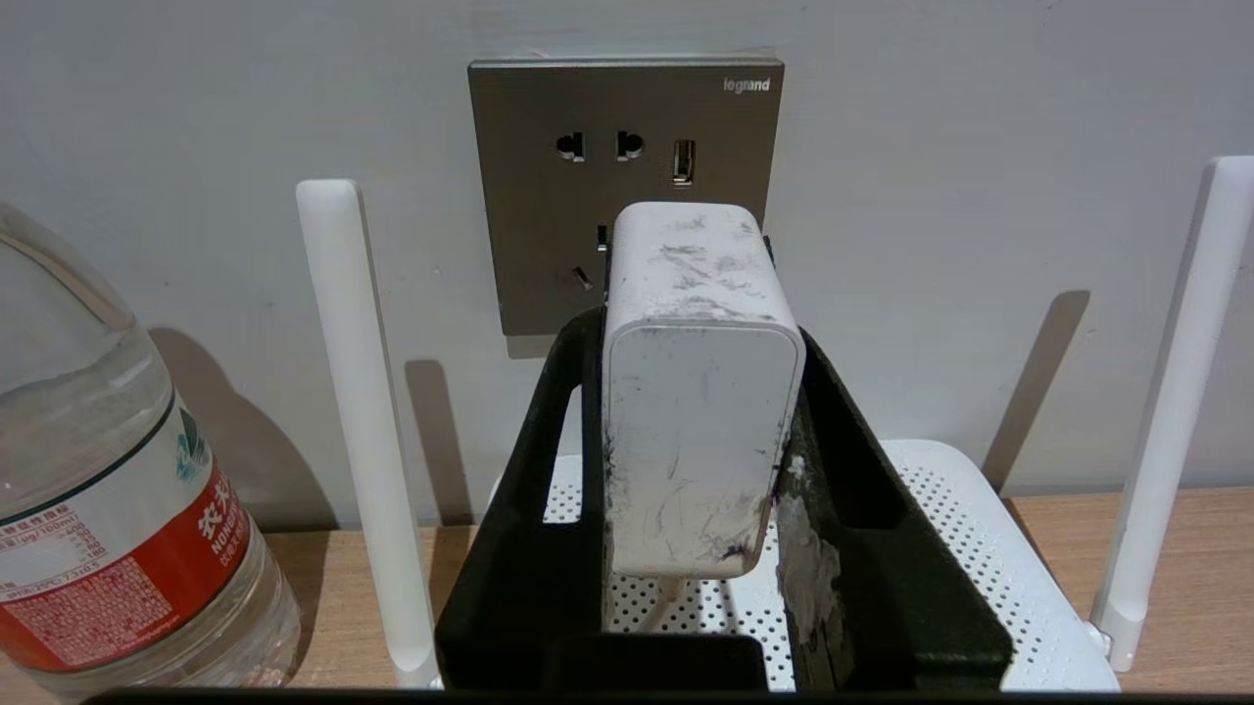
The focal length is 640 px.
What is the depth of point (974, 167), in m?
0.20
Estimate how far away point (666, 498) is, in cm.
9.8
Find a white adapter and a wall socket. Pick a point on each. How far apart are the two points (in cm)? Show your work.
White adapter: pixel (702, 353), depth: about 8.2 cm
Wall socket: pixel (607, 133), depth: about 17.8 cm
Gap in the image plane: about 6.5 cm
Depth gap = 17.8 - 8.2 = 9.6 cm
Straight-line distance = sqrt(gap in the image plane^2 + depth gap^2) = sqrt(6.5^2 + 9.6^2) = 11.6 cm
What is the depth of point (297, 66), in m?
0.17
